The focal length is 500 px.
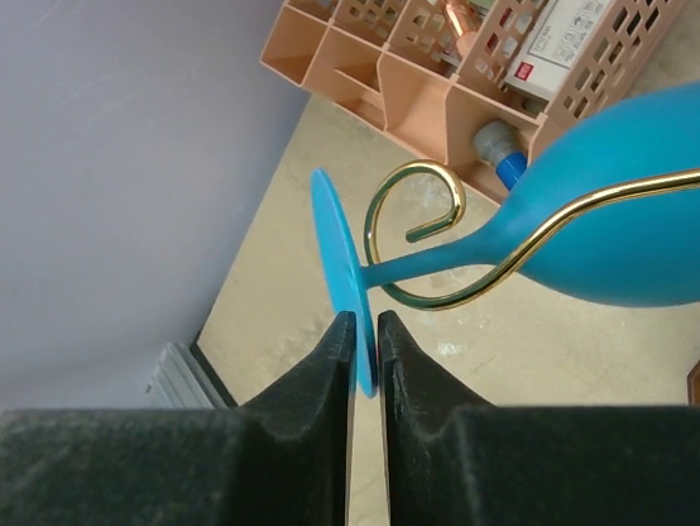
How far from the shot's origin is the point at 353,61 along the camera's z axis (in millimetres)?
483

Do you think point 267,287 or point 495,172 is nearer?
point 495,172

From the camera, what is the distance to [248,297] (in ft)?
2.12

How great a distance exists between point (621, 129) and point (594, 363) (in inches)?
9.89

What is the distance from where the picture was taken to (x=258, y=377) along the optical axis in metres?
0.62

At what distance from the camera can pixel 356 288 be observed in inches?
5.63

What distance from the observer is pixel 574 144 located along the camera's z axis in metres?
0.17

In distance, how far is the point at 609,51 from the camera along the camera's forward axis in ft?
1.05

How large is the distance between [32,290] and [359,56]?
0.44 meters

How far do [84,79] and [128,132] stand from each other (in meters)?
0.07

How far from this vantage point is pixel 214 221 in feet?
2.20

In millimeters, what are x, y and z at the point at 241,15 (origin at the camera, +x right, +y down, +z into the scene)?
(-118, -271, 548)

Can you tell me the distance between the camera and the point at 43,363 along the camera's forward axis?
0.63 metres

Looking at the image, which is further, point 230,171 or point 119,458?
point 230,171

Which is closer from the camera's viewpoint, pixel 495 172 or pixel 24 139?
pixel 495 172

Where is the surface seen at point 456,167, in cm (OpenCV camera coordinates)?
(9.1, -8.1, 42.1)

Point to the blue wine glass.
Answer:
(639,226)

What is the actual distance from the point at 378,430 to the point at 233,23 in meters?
0.46
